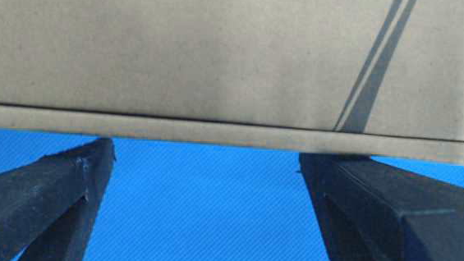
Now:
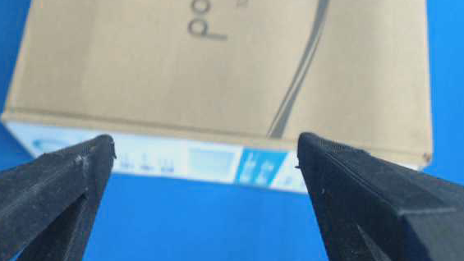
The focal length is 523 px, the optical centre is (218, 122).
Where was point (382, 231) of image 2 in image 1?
on the gripper
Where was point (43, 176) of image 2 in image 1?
on the gripper
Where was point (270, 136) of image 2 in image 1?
[342, 126]
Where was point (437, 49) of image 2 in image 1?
out of view
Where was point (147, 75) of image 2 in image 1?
[95, 6]
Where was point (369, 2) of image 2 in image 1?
out of view
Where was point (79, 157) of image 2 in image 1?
on the gripper
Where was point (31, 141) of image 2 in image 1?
out of view
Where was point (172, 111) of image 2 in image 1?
[152, 81]
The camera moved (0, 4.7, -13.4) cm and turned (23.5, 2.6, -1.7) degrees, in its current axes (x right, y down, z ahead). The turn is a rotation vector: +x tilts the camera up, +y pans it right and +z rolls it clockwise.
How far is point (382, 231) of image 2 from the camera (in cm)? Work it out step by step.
In image 1: it moves with the camera, so can't triangulate
Estimated depth: about 10.1 cm
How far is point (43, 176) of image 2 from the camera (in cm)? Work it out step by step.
In image 1: it moves with the camera, so can't triangulate
Estimated depth: about 12.0 cm
